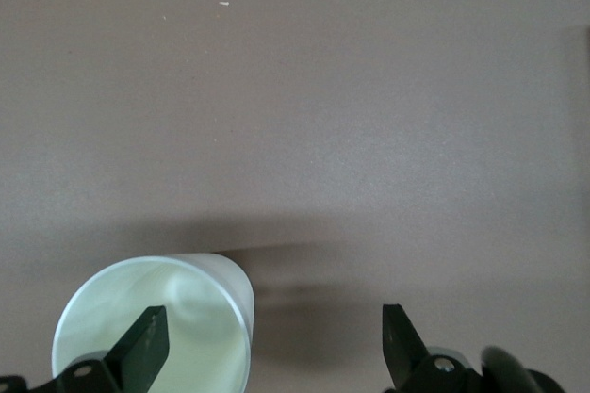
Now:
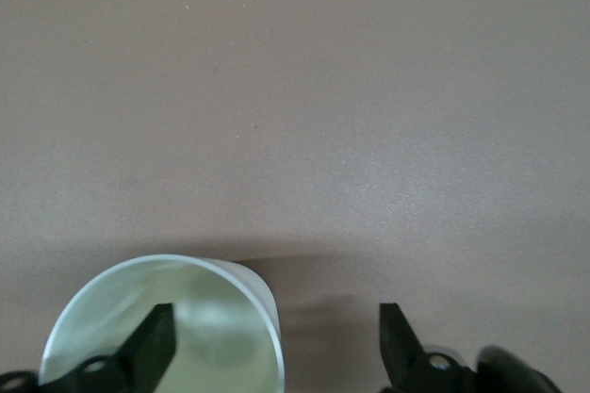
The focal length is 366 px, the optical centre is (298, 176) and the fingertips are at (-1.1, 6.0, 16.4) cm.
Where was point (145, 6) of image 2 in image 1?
[125, 17]
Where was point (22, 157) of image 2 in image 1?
[18, 162]
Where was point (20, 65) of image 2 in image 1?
[10, 75]
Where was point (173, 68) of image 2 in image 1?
[154, 77]
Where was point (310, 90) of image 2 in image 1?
[281, 96]
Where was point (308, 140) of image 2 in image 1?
[279, 142]
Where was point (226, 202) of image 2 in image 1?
[207, 199]
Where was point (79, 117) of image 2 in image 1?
[68, 124]
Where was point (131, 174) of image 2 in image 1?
[119, 176]
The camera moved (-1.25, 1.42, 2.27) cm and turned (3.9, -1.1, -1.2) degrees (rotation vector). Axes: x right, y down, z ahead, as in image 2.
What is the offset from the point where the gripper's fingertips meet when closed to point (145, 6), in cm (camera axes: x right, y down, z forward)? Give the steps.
Same point in image 1: (125, 17)
Lens distortion: small
With the camera's turn undone = (125, 17) rotated by (-3.9, 1.1, 1.2) degrees = (141, 44)
Disparity in y = 44 − 6 = 38 px
Pixels from centre = 44 − 176 = -132 px
Depth = (focal length × move down − pixels from centre × move ahead) / disparity = (366 × 1.42 − (-132) × 2.27) / 38 = (519.72 − (-299.64)) / 38 = 819.36 / 38 = 21.6 cm
Right of the camera ≈ -9.1 cm
Down from the camera ≈ -10.2 cm
From the fingertips = (right, down, depth) − fingertips = (-9.1, -10.2, 21.6) − (-1.1, 6.0, 16.4) = (-8.0, -16.2, 5.2) cm
Would the fingertips close on that exact spot? no
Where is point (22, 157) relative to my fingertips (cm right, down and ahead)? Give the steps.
Same point in image 1: (18, 162)
Lens distortion: small
With the camera's turn undone = (18, 162) rotated by (-3.9, 1.1, 1.2) degrees = (29, 181)
Disparity in y = 181 − 157 = 24 px
Pixels from centre = 181 − 176 = 5 px
Depth = (focal length × move down − pixels from centre × move ahead) / disparity = (366 × 1.42 − 5 × 2.27) / 24 = (519.72 − 11.35) / 24 = 508.37 / 24 = 21.2 cm
Right of the camera ≈ -16.2 cm
Down from the camera ≈ -1.1 cm
From the fingertips = (right, down, depth) − fingertips = (-16.2, -1.1, 21.2) − (-1.1, 6.0, 16.4) = (-15.1, -7.1, 4.8) cm
Would the fingertips close on that exact spot? no
